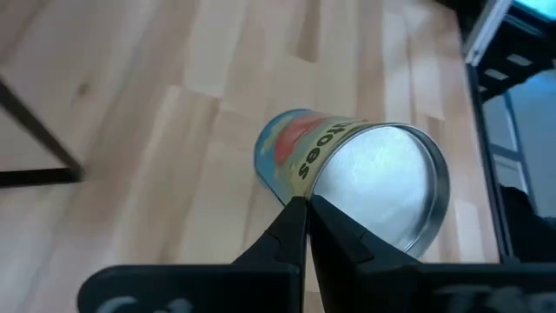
The camera is separated from point (523, 201) by 32.7 cm.
The depth of point (347, 90) is 30.0 cm.
The z-distance from the camera to point (476, 180) is 31.9 cm.
The photo places point (459, 32) at a depth of 41.6 cm.
Of point (474, 116) and point (281, 38), the lower depth value goes to point (281, 38).
The segment joining point (91, 269) and point (476, 180) has a length of 37.5 cm.
From the lens, point (91, 269) is about 17.7 cm away.
